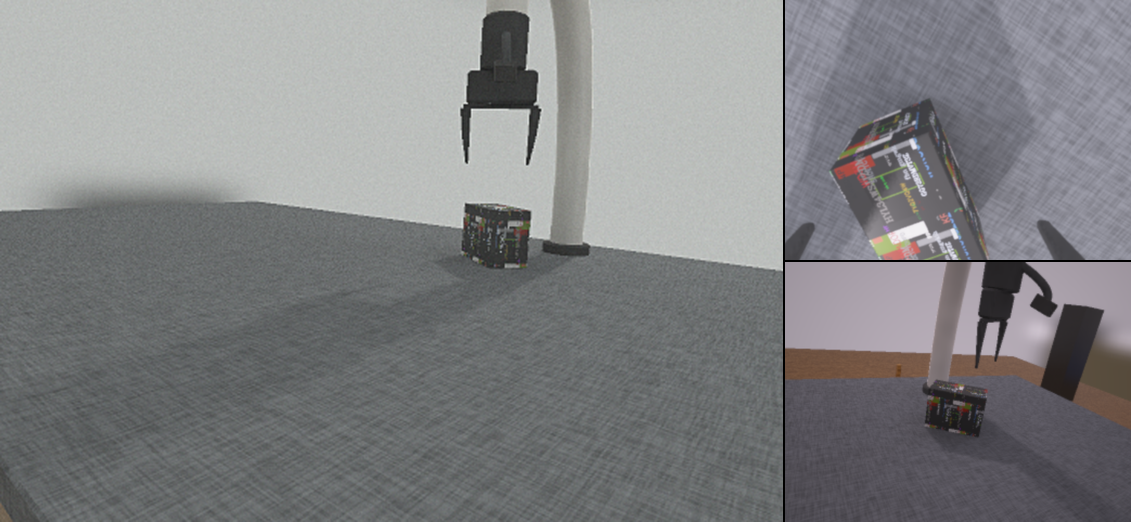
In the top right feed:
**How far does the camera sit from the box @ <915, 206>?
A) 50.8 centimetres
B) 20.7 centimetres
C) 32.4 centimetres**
B

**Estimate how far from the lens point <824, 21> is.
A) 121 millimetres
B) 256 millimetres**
B

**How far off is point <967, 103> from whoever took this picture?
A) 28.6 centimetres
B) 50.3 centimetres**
A

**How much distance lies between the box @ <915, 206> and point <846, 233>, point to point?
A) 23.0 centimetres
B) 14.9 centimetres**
B

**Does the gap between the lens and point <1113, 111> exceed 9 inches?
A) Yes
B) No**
A

